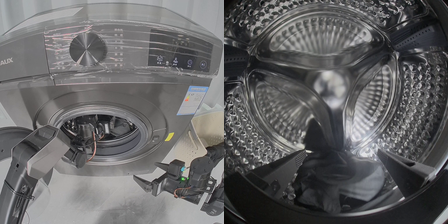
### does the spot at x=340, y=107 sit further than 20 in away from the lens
no

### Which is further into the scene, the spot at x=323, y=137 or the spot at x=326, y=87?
the spot at x=323, y=137

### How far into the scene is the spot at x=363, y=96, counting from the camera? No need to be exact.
8 in

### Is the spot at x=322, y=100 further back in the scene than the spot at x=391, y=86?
no

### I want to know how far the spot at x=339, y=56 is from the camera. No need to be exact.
6 in

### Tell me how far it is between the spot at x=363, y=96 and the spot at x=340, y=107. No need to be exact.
3 in

